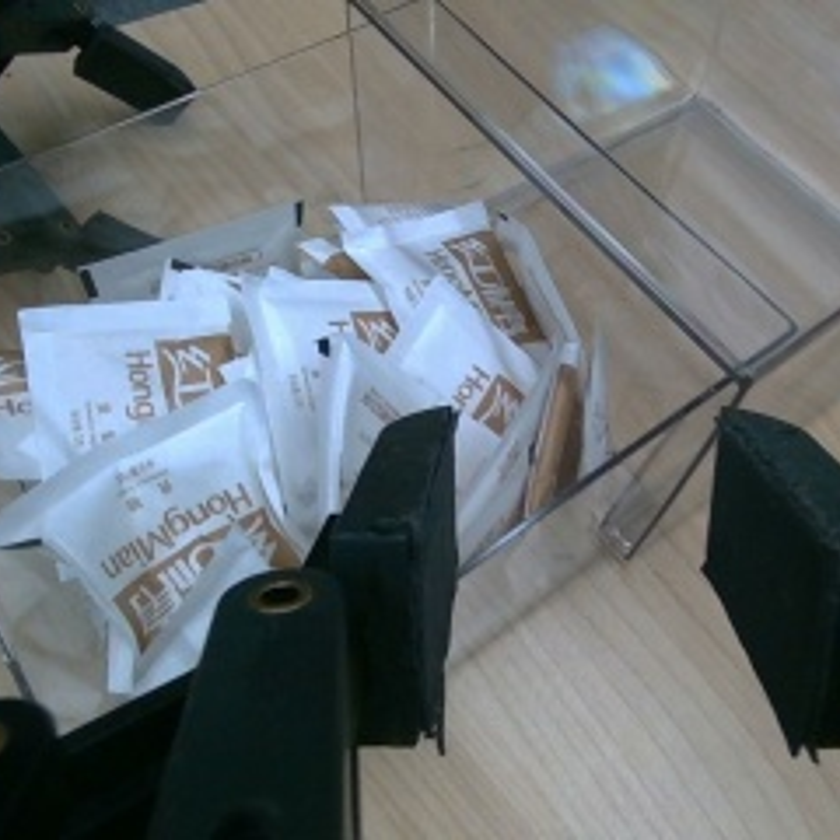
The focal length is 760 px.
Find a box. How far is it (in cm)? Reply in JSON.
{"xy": [729, 187], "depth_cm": 34.2}
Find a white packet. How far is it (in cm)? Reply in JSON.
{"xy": [127, 358], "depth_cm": 19.3}
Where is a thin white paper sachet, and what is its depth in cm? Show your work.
Location: (138, 509)
Edges: (107, 441), (192, 586)
Apparent size = √((192 − 107)² + (586 − 441)²) = 168 px
Actual size ≈ 3.7 cm
Depth = focal length × actual size / apparent size = 760 × 3.7 / 168 = 16.7 cm
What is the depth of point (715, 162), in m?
0.348
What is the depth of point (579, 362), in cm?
20.4
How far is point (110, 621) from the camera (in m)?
0.160
